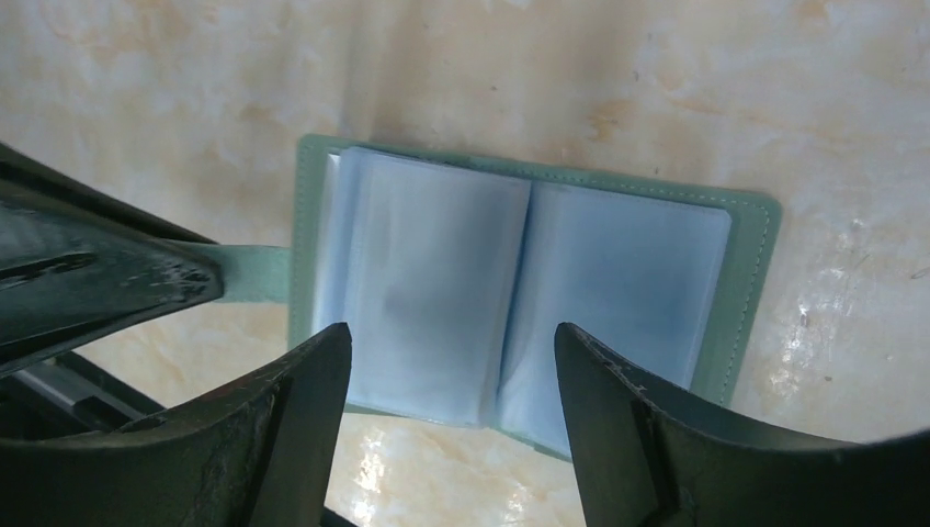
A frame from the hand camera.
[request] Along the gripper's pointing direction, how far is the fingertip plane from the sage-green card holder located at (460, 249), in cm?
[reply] 2.9 centimeters
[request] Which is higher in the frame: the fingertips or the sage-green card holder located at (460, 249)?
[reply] the sage-green card holder located at (460, 249)
